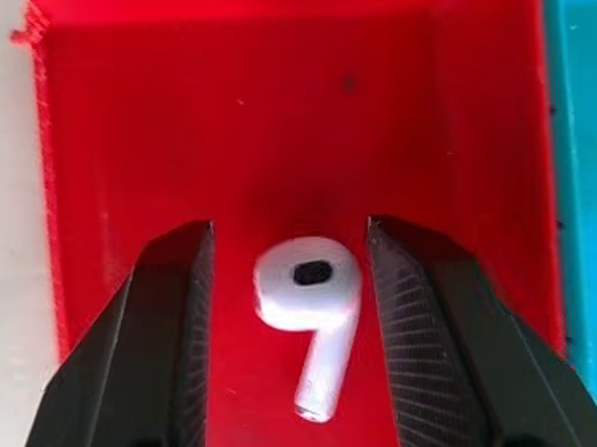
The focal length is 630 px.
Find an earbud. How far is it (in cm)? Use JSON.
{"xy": [306, 275], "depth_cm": 10.9}
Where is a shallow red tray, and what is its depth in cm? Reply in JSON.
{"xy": [182, 59], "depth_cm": 11.7}
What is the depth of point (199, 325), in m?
0.078
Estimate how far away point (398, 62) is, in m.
0.125
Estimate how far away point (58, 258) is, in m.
0.114
